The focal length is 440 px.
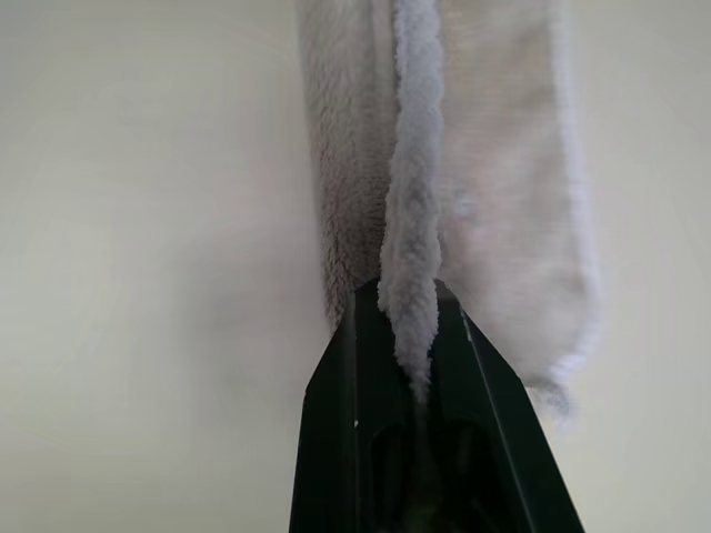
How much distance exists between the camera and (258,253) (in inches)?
5.32

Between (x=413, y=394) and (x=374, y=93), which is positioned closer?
(x=413, y=394)

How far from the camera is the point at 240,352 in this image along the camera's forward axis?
0.133 meters

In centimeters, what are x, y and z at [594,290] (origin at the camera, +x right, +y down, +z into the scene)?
(9.6, 0.9, 17.3)

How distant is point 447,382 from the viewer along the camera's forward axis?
0.061 metres

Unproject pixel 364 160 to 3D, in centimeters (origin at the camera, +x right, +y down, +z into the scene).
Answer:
(0.3, -2.3, 9.4)

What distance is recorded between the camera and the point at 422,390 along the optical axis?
6.2cm

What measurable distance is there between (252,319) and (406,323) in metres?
0.079

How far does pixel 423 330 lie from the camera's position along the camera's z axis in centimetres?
6.5

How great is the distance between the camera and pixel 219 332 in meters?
0.133

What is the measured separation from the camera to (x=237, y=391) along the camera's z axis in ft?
0.429

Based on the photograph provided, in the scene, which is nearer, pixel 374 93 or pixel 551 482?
pixel 551 482

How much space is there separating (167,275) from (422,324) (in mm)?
93

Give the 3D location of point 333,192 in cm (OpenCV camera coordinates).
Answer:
(-0.4, -1.8, 10.5)

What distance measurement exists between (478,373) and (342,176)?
5.6 centimetres

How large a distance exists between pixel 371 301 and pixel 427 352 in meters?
0.012

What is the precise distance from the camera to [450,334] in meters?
0.065

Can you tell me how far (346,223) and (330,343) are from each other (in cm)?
4.5

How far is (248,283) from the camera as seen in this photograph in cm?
13.5
